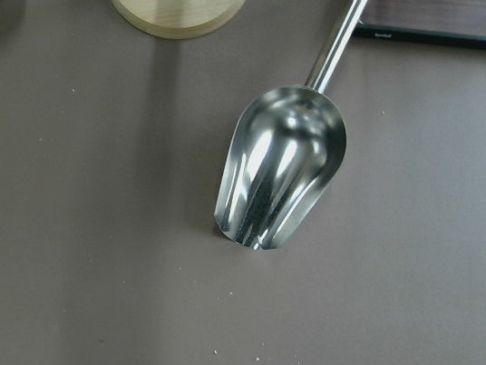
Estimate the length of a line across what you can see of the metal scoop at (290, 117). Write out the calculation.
Physical size ≈ 8.7 cm
Opposite edges: (250, 104), (345, 136)
Apparent size = √((345 - 250)² + (136 - 104)²) = 100 px
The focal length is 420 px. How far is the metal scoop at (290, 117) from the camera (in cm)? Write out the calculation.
Depth = focal length × physical size / apparent size = 420 × 8.7 / 100 = 36.5 cm
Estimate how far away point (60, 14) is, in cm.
41.2
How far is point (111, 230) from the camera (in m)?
0.397
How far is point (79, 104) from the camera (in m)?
0.406
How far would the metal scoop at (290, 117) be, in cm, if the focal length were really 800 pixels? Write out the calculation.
Depth = focal length × physical size / apparent size = 800 × 8.7 / 100 = 69.6 cm
